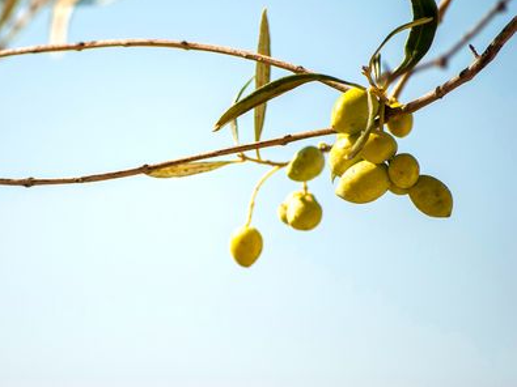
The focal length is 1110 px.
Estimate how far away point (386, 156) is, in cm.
39.0
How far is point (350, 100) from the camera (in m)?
0.388
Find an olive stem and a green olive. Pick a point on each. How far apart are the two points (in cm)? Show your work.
Olive stem: pixel (255, 192), depth ≈ 46.7 cm
Green olive: pixel (363, 182), depth ≈ 39.2 cm
Difference in the image plane ≈ 3.3 cm
Depth difference = 46.7 − 39.2 = 7.5 cm
Straight-line distance = √(difference in the image plane² + depth difference²) = √(3.3² + 7.5²) = 8.2 cm
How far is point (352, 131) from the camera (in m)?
0.390
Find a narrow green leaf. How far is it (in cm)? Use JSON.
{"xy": [270, 94], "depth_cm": 39.7}
